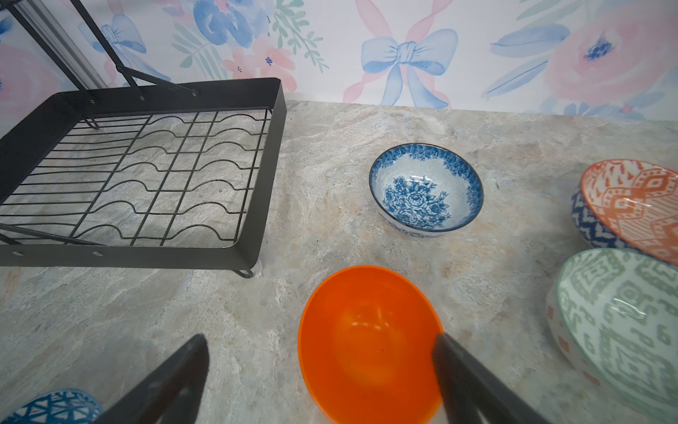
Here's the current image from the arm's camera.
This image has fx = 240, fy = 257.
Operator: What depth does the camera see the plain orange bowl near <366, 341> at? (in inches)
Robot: 8.7 inches or so.
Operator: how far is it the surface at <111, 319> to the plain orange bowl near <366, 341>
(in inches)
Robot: Roughly 11.0 inches.
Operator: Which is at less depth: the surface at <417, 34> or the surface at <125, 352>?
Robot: Looks like the surface at <125, 352>.
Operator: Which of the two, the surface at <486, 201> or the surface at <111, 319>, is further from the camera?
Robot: The surface at <486, 201> lies farther out.
